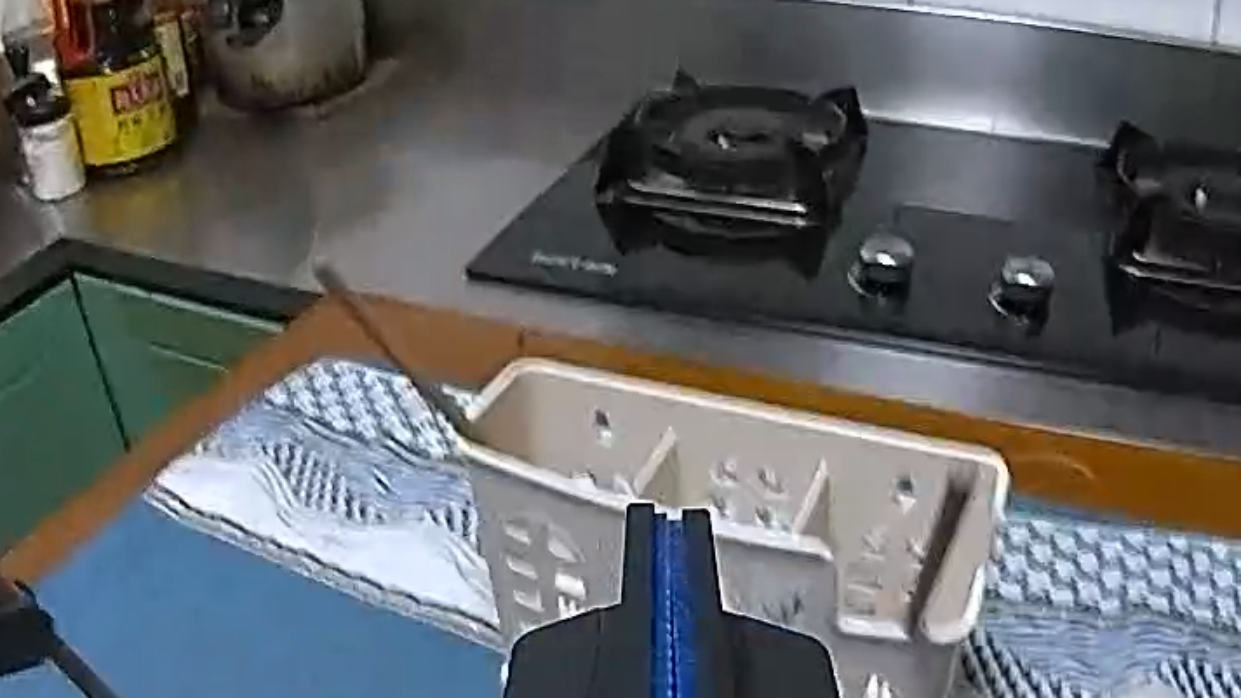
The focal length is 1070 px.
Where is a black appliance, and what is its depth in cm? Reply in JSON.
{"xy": [1140, 260], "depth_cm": 80.3}
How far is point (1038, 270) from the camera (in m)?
0.762
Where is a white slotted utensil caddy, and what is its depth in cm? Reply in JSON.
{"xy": [763, 465], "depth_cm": 40.4}
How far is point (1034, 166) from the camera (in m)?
1.001
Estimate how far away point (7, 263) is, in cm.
89.6
